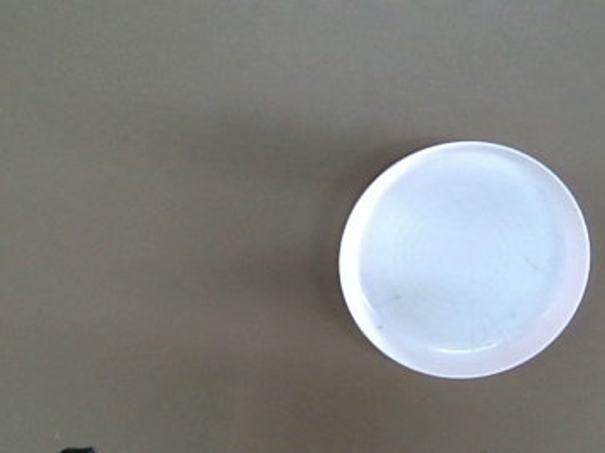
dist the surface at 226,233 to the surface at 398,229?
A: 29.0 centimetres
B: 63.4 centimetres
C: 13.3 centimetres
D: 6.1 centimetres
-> C
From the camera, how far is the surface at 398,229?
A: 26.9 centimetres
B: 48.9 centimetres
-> B
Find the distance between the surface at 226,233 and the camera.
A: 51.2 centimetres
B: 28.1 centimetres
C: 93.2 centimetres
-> A
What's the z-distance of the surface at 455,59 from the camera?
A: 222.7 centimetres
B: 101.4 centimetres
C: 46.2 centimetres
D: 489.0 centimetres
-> C
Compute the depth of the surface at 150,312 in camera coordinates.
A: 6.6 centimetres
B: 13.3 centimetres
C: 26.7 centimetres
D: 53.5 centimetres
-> D
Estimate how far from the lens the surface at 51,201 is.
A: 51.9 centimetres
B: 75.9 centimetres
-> A
